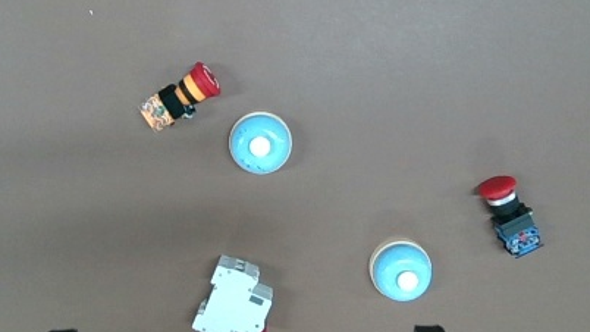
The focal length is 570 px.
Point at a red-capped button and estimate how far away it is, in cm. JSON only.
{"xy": [501, 187], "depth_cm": 56.5}
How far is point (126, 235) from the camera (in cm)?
60.3
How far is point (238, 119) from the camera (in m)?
0.586
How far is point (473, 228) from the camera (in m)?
0.597
